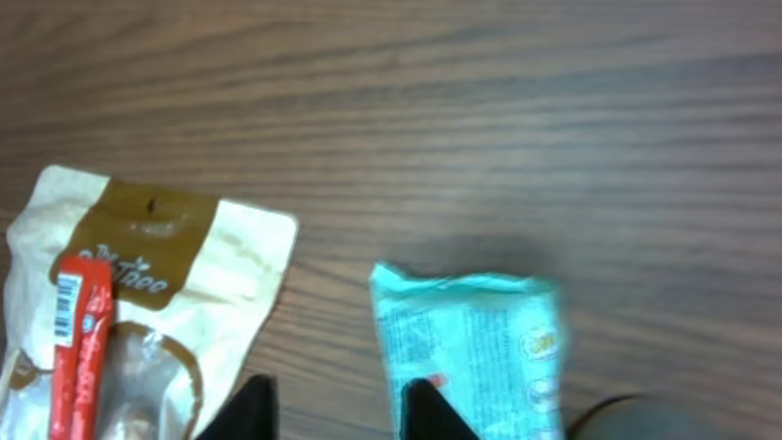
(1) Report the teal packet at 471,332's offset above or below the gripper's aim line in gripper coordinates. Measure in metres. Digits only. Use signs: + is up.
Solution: -0.060
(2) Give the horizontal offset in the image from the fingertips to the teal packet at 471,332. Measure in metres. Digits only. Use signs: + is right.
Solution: 0.049
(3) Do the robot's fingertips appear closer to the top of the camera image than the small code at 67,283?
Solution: no
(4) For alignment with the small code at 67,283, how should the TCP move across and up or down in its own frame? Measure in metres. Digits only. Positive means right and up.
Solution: (-0.130, -0.063)
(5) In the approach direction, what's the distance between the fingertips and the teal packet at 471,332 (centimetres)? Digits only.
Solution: 9.8
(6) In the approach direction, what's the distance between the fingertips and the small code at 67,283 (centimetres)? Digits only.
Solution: 13.7
